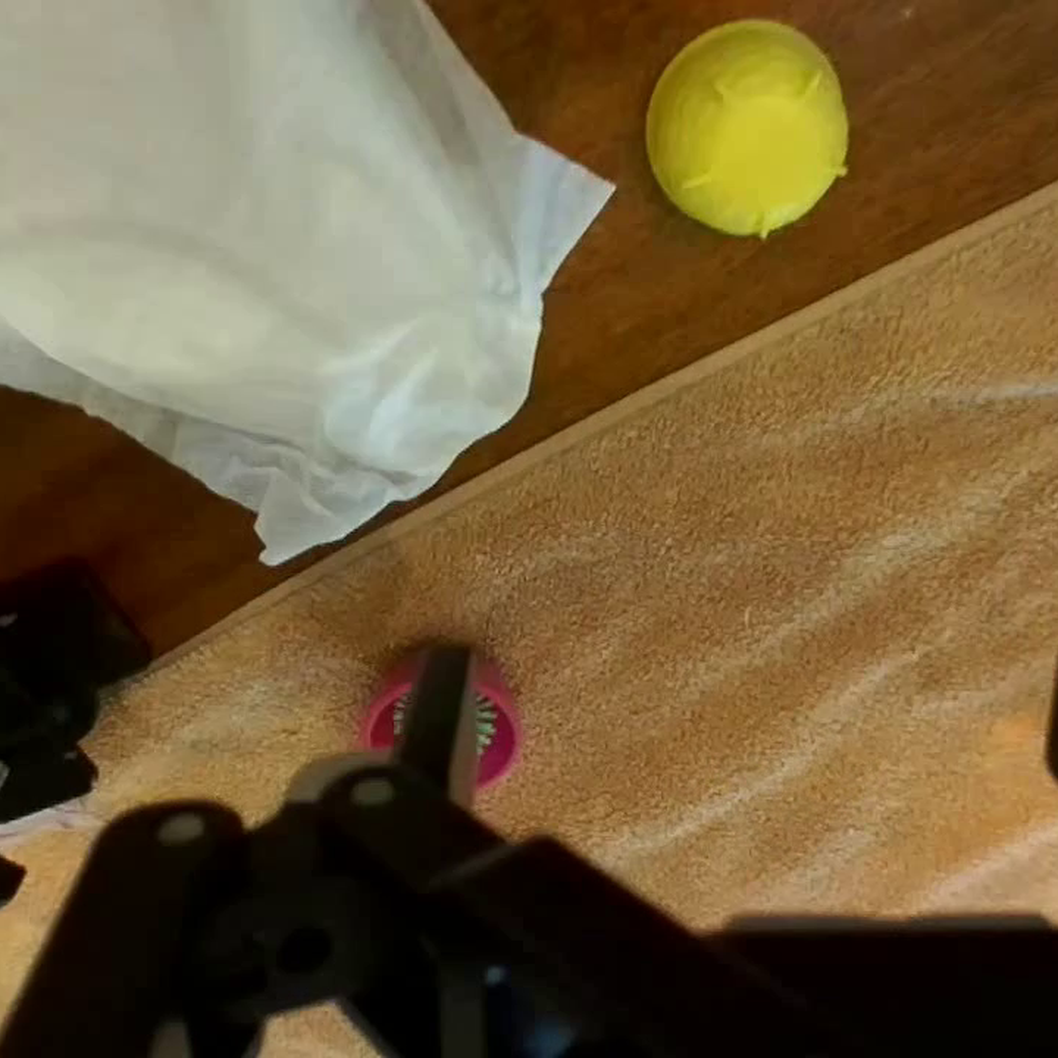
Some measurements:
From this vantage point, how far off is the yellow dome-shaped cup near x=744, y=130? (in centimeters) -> Along the camera's viewing axis, the yellow dome-shaped cup near x=744, y=130 is 29.6 centimeters out.
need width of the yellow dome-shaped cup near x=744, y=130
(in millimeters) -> The breadth of the yellow dome-shaped cup near x=744, y=130 is about 56 millimeters.
